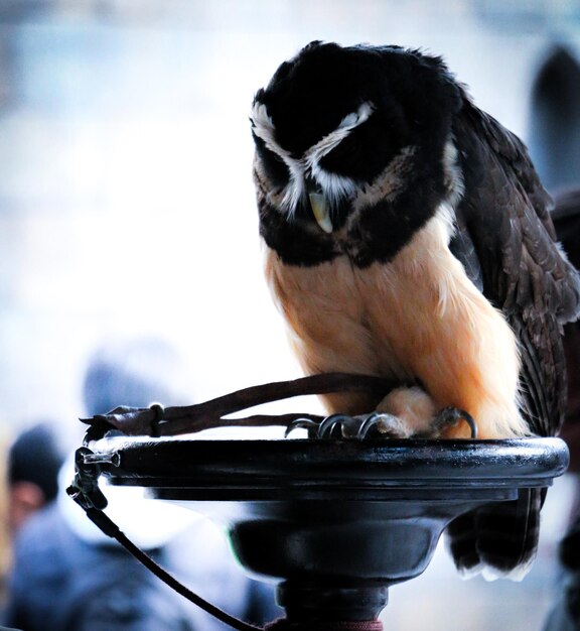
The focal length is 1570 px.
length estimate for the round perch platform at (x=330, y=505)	310 mm
